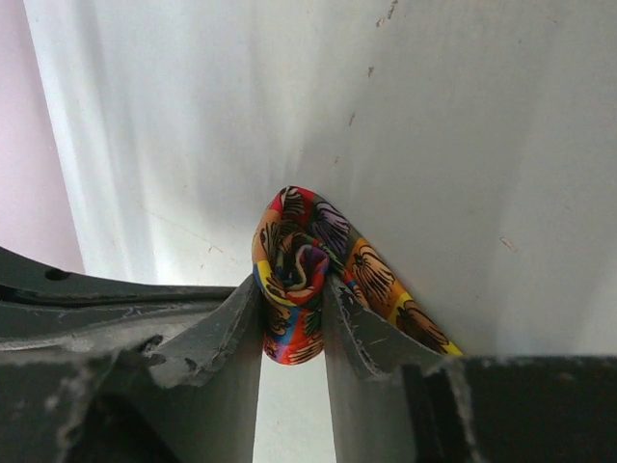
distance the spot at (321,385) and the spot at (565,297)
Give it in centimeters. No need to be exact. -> I'd say 11cm.
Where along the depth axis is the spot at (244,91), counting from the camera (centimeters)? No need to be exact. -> 17cm or so.
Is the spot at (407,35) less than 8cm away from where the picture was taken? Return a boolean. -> false
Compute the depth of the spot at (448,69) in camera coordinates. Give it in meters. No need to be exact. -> 0.10m from the camera.
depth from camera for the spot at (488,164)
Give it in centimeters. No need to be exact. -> 10cm from the camera.
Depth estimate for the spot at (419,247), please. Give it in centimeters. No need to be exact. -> It's 12cm away.
